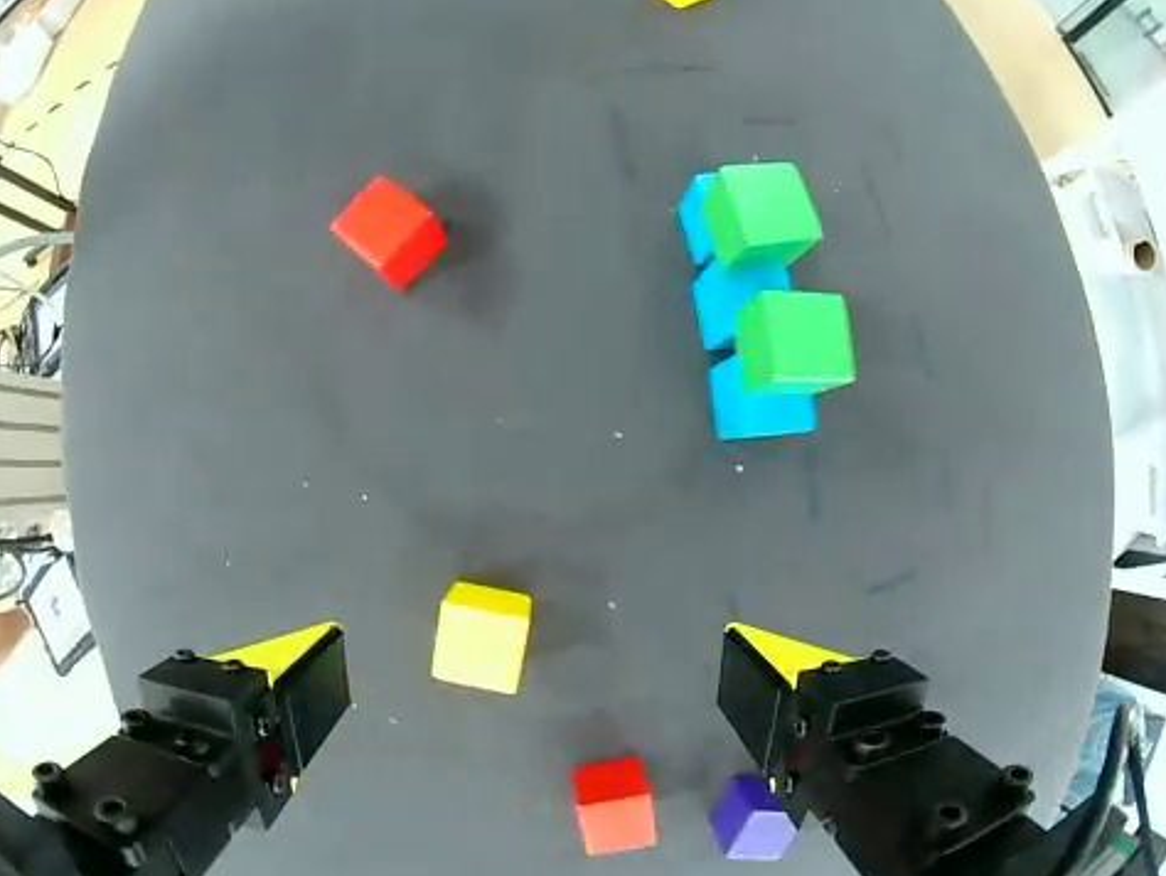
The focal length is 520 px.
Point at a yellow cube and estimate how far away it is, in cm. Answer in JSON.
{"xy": [483, 621], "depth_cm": 16.9}
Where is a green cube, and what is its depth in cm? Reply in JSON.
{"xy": [795, 338], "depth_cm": 14.5}
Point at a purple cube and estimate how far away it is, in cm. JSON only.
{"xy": [751, 825], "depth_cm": 16.8}
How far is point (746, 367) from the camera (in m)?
0.164
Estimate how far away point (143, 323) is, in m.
0.202
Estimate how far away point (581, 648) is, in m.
0.200
